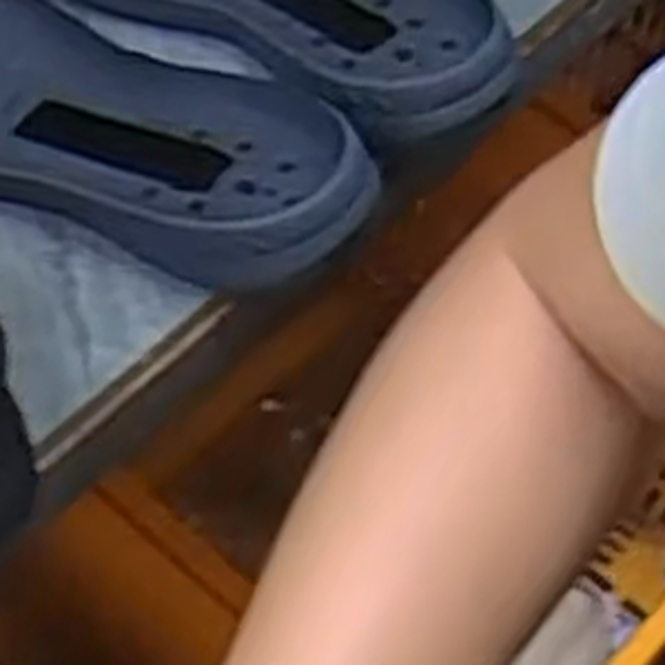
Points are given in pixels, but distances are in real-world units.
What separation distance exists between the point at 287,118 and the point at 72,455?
16.6cm

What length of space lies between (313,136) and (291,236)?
0.188 ft

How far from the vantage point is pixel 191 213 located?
62.8 cm

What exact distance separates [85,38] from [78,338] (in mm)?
164

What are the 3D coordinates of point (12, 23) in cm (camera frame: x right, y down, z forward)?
(-14.8, -14.3, 73.6)

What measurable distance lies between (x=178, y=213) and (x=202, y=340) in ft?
0.167

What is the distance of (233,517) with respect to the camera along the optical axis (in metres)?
1.458

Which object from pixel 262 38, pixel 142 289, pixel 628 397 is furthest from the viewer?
pixel 262 38

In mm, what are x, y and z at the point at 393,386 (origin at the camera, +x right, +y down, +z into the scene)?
(15, 13, 395)

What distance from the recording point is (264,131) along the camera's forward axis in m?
0.657

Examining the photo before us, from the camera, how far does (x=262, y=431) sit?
1473 millimetres

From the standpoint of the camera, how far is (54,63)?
710 millimetres

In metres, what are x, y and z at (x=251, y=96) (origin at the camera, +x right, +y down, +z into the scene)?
(-0.034, -0.100, 0.673)

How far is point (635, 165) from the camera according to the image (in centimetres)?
35.9

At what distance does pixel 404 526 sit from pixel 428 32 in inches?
14.08

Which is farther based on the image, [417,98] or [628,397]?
[417,98]

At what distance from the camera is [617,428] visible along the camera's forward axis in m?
0.410

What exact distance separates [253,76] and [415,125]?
3.16 inches

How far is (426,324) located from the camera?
1.322 ft

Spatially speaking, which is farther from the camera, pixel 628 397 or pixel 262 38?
pixel 262 38

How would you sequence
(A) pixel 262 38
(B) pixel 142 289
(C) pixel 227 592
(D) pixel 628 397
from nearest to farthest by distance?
(D) pixel 628 397 → (B) pixel 142 289 → (A) pixel 262 38 → (C) pixel 227 592

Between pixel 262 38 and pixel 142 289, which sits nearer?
pixel 142 289

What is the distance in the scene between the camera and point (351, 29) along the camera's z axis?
69.9cm
